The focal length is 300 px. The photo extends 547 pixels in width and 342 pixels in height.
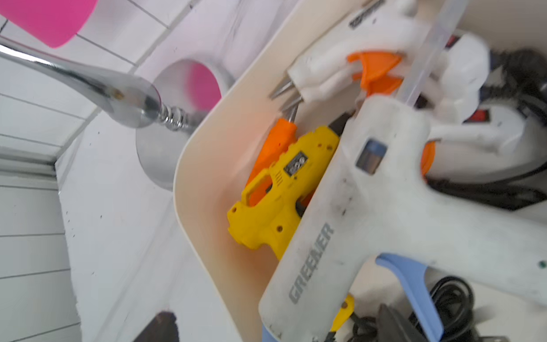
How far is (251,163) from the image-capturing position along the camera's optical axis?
10.64 inches

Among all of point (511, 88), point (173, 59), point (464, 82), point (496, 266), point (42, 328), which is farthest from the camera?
point (42, 328)

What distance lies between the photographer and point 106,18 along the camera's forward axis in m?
0.338

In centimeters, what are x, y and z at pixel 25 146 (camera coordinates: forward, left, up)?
(44.9, 38.3, 3.6)

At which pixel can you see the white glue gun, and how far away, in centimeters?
(382, 208), 14.3 centimeters

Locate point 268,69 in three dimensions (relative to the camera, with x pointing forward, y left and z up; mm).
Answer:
(214, 4, 70)

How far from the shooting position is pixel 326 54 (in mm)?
204

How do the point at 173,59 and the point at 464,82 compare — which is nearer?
the point at 464,82

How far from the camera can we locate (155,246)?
348mm

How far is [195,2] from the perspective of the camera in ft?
1.168

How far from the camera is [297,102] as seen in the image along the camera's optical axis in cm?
23.9

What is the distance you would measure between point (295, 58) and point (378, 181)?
11.3 centimetres

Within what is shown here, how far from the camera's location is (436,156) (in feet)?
0.694

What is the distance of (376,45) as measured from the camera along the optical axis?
18.8cm

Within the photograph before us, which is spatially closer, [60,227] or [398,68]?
[398,68]

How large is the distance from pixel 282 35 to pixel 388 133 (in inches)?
4.11

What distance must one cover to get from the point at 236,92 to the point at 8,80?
1.157ft

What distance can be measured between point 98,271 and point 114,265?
3.4 centimetres
